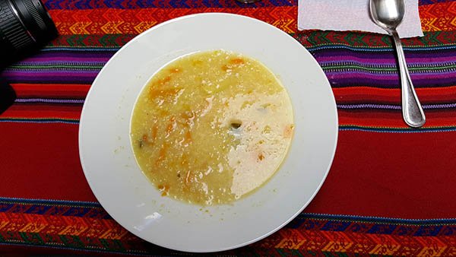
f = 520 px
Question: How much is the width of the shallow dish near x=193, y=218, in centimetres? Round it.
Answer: 26 cm, roughly.

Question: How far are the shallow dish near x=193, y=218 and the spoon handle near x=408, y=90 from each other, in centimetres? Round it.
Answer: approx 27 cm

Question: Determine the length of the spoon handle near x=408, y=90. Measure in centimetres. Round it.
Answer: 11 cm end to end.

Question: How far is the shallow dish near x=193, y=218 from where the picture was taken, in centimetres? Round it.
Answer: Close to 50 cm.

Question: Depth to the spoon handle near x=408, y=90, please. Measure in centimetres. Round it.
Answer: It's roughly 57 cm from the lens.

